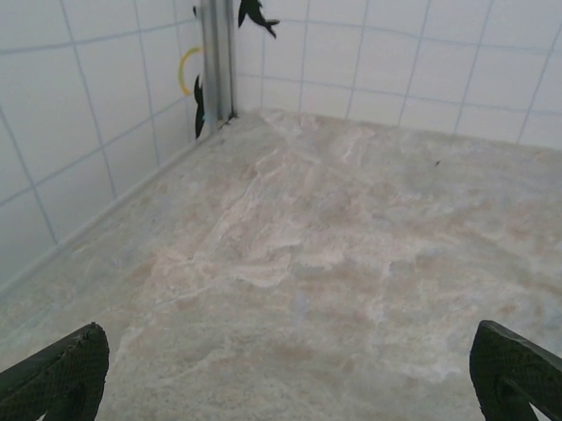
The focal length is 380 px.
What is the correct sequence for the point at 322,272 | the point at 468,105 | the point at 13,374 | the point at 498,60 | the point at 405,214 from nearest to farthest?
the point at 13,374 → the point at 322,272 → the point at 405,214 → the point at 498,60 → the point at 468,105

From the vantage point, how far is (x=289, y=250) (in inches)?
11.29

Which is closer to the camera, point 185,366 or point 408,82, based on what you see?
point 185,366

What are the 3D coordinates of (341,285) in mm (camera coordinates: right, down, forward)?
(41, 51, 257)

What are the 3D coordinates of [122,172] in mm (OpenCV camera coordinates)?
(-177, -42, 423)

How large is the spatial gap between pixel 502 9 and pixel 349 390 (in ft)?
1.481

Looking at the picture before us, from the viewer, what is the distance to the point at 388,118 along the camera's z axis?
0.530m

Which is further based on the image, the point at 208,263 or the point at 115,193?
the point at 115,193

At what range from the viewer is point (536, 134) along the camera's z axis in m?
0.479

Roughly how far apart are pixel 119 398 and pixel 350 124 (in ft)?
1.384

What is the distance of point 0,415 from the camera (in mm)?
62

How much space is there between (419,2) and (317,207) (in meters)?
0.299

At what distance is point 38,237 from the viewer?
0.332m

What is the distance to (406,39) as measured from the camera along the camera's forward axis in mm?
473

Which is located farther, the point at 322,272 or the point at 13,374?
the point at 322,272

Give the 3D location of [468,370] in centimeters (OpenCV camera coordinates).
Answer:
(10.3, 8.8, 20.4)

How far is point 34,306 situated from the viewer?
0.237 meters

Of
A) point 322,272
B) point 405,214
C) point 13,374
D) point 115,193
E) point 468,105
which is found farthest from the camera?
point 468,105

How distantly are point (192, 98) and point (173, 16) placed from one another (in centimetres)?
10.9

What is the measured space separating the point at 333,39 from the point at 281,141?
16.3 centimetres

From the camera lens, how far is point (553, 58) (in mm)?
433

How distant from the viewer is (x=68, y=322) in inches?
8.97

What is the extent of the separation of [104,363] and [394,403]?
0.495 ft
